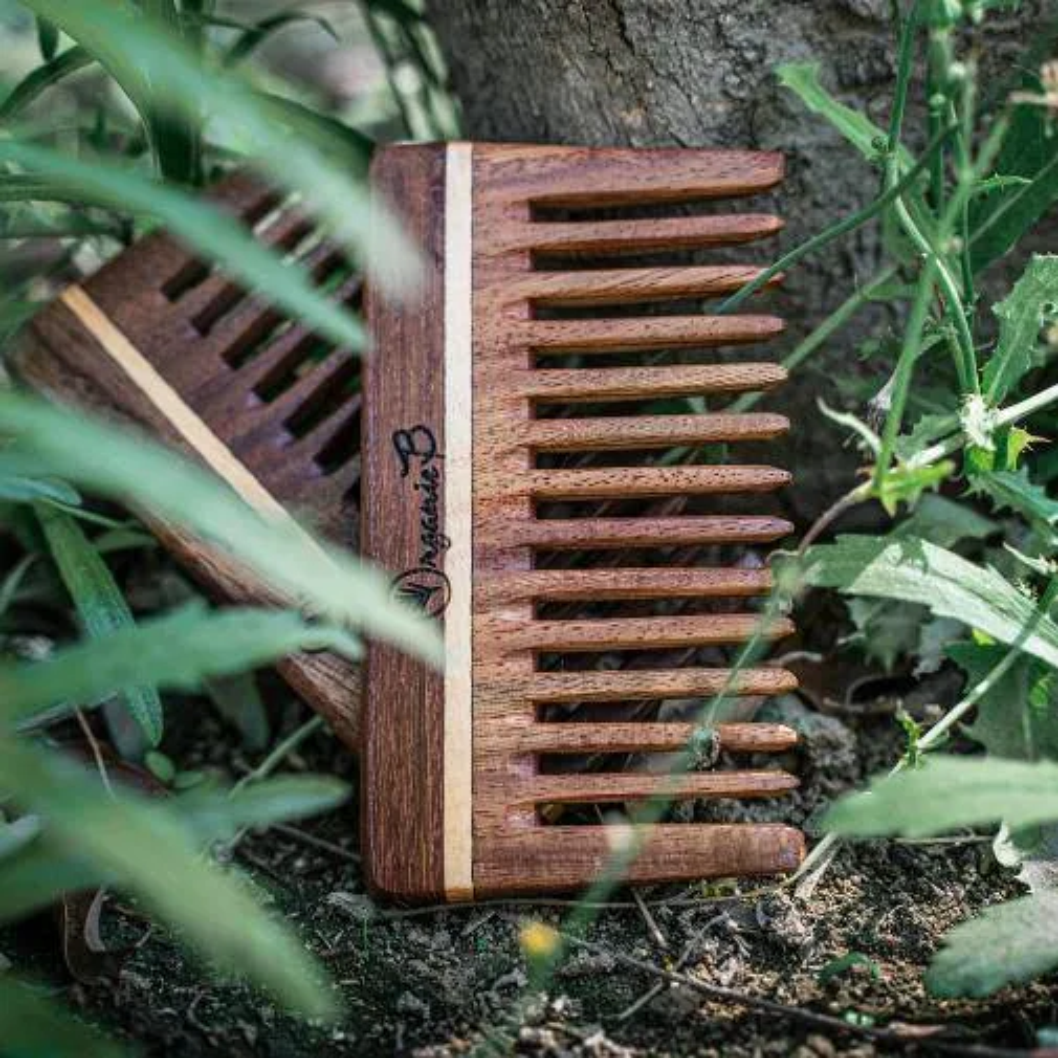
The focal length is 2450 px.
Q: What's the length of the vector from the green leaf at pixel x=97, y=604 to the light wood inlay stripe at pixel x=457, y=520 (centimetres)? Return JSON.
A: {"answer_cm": 5.4}
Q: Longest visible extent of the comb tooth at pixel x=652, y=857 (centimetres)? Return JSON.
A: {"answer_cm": 4.0}
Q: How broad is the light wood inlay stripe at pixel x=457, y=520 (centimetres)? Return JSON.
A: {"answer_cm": 0.3}
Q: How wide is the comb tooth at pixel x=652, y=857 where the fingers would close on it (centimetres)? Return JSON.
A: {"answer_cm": 0.7}
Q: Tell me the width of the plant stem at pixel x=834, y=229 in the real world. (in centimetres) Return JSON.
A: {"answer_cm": 0.2}
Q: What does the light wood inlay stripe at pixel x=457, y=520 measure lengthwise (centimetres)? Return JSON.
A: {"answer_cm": 10.2}
